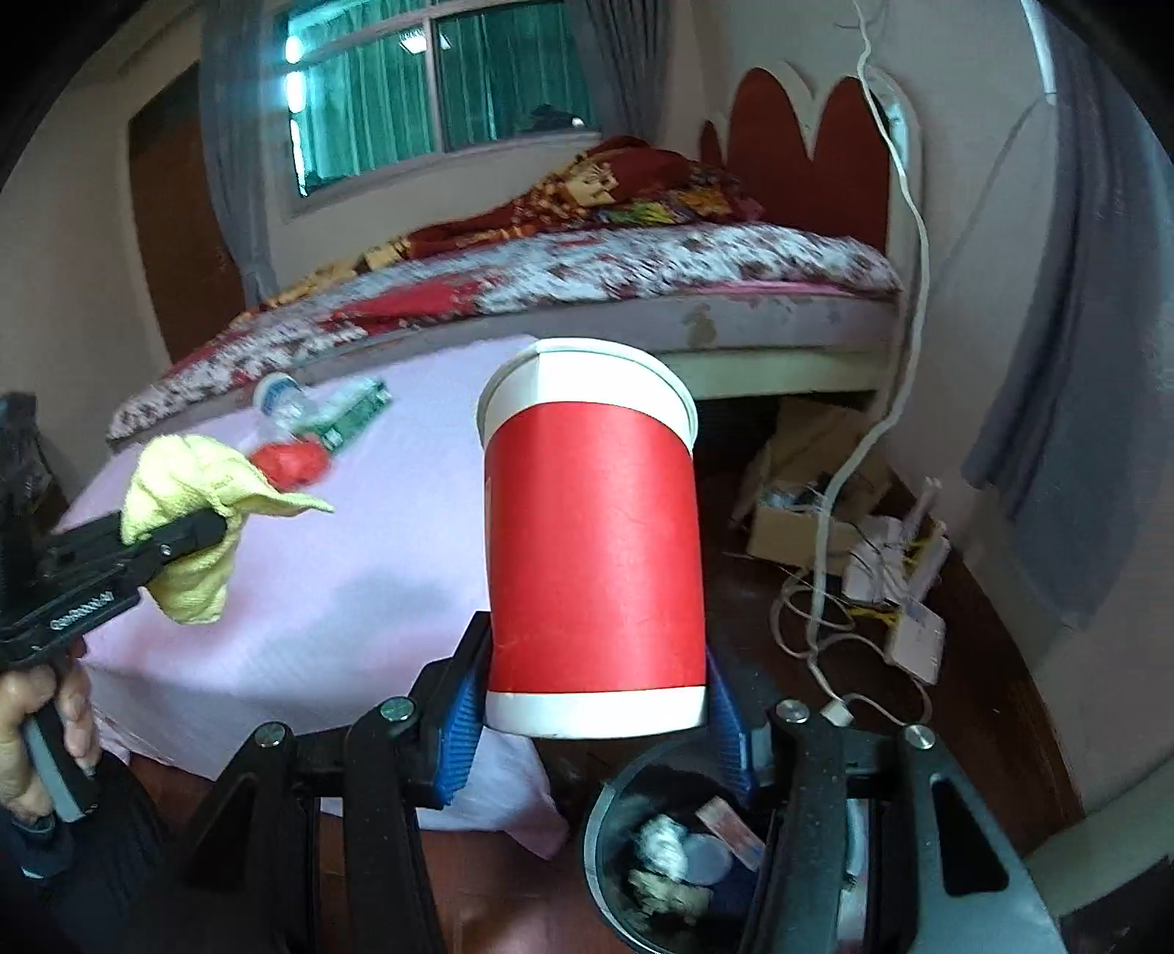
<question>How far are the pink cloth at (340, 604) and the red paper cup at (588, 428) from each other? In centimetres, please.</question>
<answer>26.0</answer>
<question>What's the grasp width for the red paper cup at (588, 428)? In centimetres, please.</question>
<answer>4.6</answer>
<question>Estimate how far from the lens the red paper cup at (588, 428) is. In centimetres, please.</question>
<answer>9.1</answer>
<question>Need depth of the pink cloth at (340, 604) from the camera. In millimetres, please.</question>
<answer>269</answer>
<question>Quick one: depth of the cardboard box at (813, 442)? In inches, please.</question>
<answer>35.4</answer>
